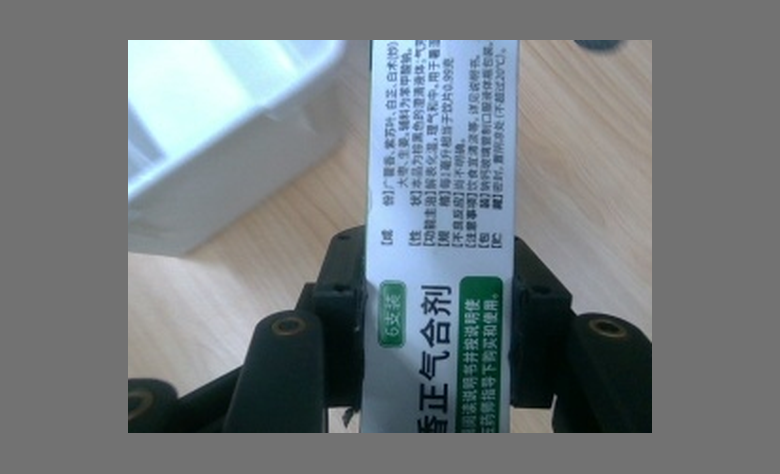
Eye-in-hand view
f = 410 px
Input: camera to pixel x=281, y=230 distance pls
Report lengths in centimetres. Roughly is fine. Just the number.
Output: 29
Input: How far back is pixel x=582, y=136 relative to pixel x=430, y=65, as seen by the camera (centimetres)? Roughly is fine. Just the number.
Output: 23
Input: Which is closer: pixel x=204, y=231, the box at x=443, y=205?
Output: box at x=443, y=205
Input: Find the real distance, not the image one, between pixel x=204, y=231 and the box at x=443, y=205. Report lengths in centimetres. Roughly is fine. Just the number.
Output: 23
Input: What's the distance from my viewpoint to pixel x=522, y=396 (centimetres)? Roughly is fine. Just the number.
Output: 8
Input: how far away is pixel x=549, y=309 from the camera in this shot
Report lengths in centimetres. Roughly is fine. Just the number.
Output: 8
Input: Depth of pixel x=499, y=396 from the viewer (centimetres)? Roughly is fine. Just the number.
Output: 8
